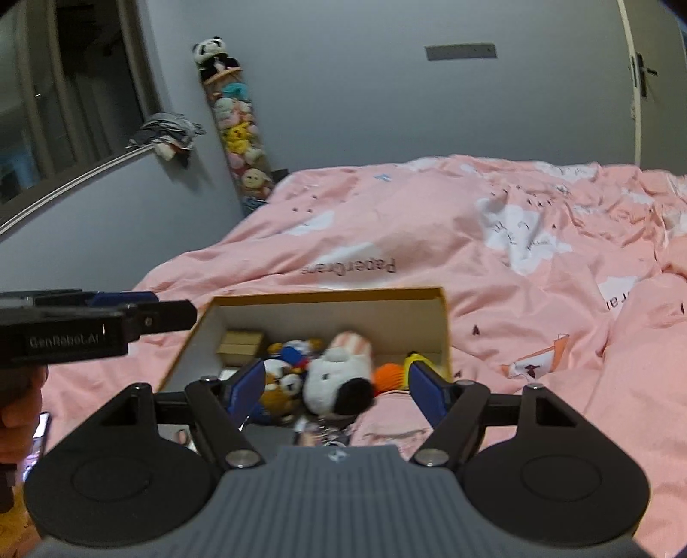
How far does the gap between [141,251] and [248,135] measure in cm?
102.7

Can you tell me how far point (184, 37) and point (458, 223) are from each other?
216.6 centimetres

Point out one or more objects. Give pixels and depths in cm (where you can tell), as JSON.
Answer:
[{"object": "yellow toy", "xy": [414, 359]}, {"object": "open cardboard box", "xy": [326, 294]}, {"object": "big bed", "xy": [429, 223], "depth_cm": 49.0}, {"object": "small tan box", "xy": [240, 344], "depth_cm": 39.9}, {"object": "orange ball", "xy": [388, 374], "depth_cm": 33.1}, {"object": "white plush animal", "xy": [330, 369], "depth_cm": 32.2}]

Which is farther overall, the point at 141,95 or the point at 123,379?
the point at 141,95

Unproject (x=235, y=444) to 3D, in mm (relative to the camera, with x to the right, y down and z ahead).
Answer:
(-22, 33, 62)

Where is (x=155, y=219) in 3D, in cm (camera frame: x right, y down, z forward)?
(-95.7, -38.5, 147.2)

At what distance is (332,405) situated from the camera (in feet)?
1.00

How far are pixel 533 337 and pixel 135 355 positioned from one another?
1.907 feet

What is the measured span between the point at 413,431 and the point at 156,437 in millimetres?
247

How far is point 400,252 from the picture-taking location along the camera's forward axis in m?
0.50

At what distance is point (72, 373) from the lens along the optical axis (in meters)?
0.34

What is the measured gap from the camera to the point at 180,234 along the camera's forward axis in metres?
1.64

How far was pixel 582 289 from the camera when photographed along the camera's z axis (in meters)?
0.35

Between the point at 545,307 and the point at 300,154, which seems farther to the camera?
the point at 300,154

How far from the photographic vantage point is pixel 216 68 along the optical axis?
156.1 cm

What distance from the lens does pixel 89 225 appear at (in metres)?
1.10

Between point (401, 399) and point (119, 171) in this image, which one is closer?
point (401, 399)

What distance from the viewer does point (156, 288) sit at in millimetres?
619
